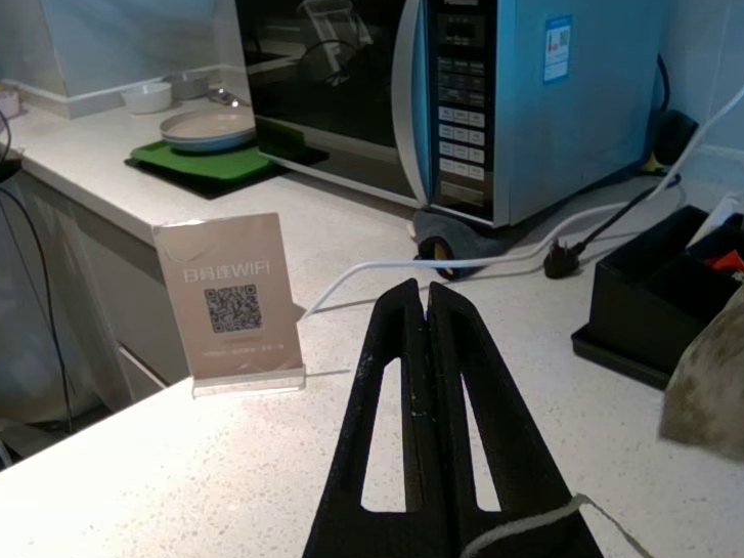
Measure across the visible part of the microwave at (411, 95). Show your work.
Actual size ≈ 56.1 cm
Endpoints: (250, 95), (653, 95)
Size in the image = 653 - 250 = 403 px
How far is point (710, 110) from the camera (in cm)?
85.4
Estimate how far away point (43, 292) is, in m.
1.649
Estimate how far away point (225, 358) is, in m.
0.594
